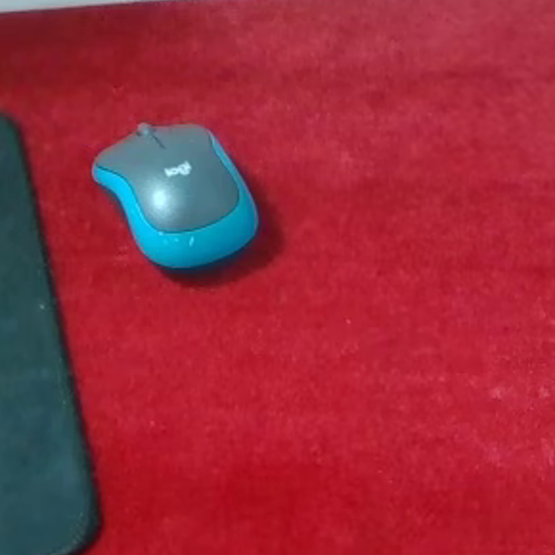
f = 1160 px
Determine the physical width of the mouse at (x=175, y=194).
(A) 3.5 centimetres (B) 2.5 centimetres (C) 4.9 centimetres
(C)
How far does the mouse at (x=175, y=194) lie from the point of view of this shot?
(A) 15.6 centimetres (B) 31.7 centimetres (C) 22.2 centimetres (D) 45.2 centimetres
(D)
